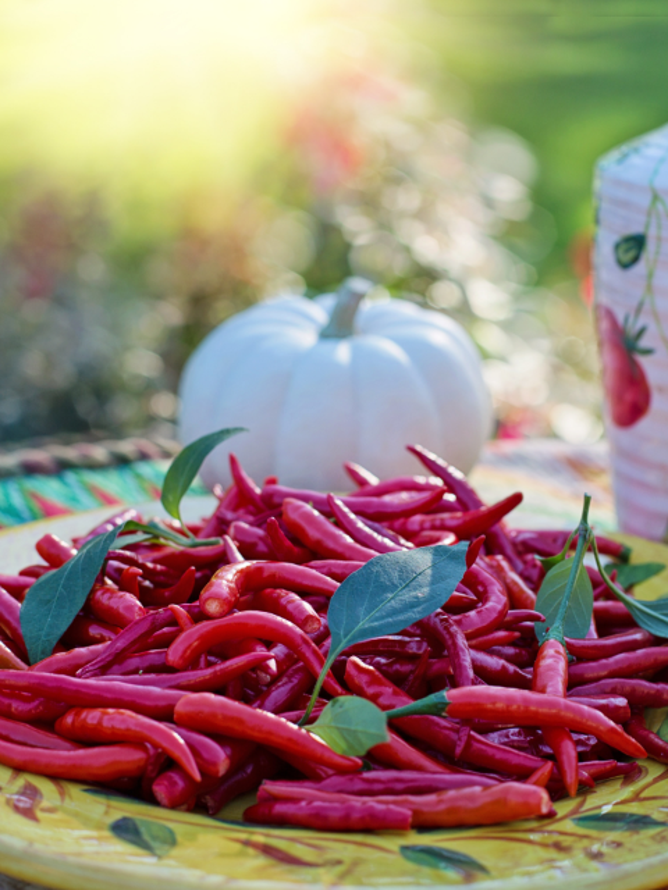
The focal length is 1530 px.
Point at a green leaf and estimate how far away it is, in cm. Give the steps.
Position in the image: (390, 597)
Edges: (301, 721), (466, 543)
Size in pixels = √((466 - 301)² + (721 - 543)²) = 243 px
Physical size ≈ 6.5 cm
Depth = focal length × physical size / size in pixels = 1530 × 6.5 / 243 = 40.9 cm
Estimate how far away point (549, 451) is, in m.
0.842
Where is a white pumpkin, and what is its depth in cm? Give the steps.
Position in the image: (336, 390)
Edges: (183, 392), (483, 384)
Size in pixels = √((483 - 183)² + (392 - 384)²) = 300 px
Physical size ≈ 13.6 cm
Depth = focal length × physical size / size in pixels = 1530 × 13.6 / 300 = 69.4 cm
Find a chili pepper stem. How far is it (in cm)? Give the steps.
Position in the image: (574, 572)
Edges: (555, 638), (590, 495)
Size in pixels = √((590 - 555)² + (638 - 495)²) = 147 px
Physical size ≈ 4.2 cm
Depth = focal length × physical size / size in pixels = 1530 × 4.2 / 147 = 43.7 cm
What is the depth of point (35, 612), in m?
0.437
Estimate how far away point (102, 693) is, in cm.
40.5
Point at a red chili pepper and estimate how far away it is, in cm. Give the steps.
Position in the image: (436, 725)
Edges: (345, 675), (529, 775)
Size in pixels = √((529 - 345)² + (775 - 675)²) = 209 px
Physical size ≈ 5.5 cm
Depth = focal length × physical size / size in pixels = 1530 × 5.5 / 209 = 40.3 cm
